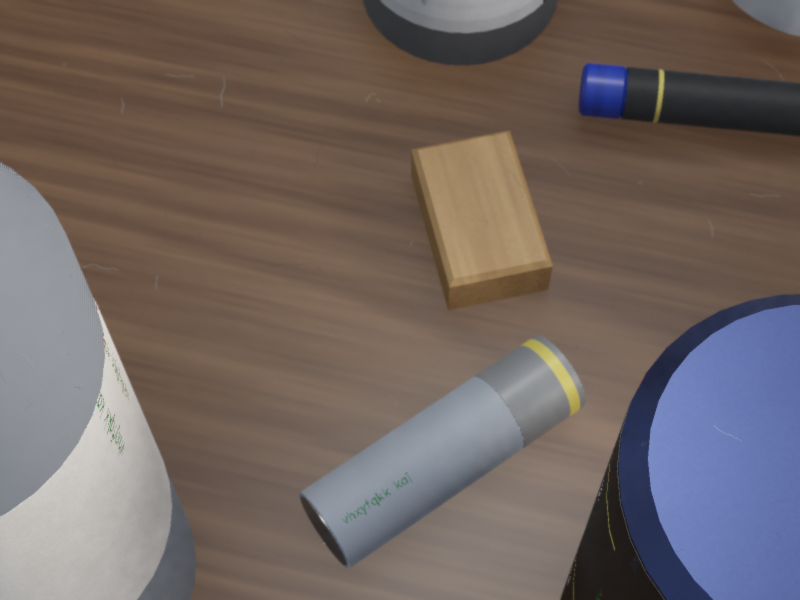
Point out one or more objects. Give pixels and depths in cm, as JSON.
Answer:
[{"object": "block", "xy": [480, 220], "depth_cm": 36.2}]

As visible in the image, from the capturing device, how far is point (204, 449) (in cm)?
35.0

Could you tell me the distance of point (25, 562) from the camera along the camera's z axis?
24.1 cm

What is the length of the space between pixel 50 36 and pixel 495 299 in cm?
15.2

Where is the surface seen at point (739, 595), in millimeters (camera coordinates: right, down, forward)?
(50, 44, 209)

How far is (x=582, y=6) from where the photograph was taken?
413 mm

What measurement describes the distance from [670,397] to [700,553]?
0.025 m

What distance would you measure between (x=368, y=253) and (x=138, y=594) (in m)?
0.120

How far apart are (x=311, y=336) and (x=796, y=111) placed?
0.143 metres

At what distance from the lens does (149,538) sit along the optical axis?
28.3 cm

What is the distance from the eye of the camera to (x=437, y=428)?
1.083 feet

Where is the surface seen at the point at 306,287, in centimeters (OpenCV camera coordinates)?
(-2.4, -0.3, 37.1)

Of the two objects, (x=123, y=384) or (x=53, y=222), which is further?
(x=123, y=384)

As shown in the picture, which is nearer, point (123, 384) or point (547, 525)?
point (123, 384)

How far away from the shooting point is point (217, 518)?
13.46 inches

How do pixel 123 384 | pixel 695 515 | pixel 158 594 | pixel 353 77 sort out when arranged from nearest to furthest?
pixel 695 515
pixel 123 384
pixel 158 594
pixel 353 77

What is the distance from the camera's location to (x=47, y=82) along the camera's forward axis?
40.1 cm

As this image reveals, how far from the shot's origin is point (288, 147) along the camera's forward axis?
0.391 m
